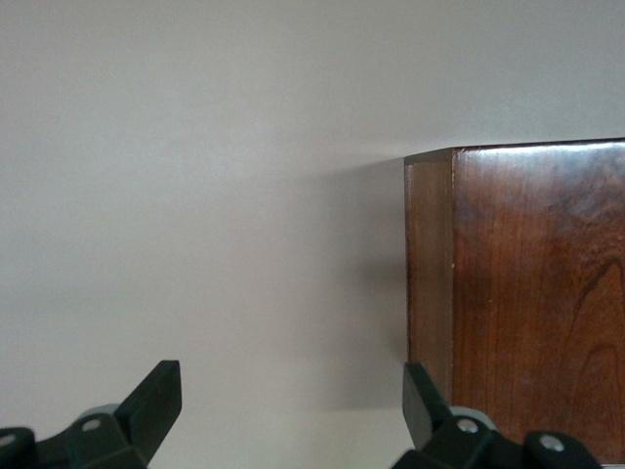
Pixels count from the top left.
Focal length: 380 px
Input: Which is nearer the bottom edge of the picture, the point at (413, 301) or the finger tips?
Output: the finger tips
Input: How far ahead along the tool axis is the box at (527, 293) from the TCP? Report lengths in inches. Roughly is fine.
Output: approx. 8 inches
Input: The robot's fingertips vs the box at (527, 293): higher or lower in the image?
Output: lower
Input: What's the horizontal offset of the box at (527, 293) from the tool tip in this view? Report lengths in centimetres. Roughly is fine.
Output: 22 centimetres to the right
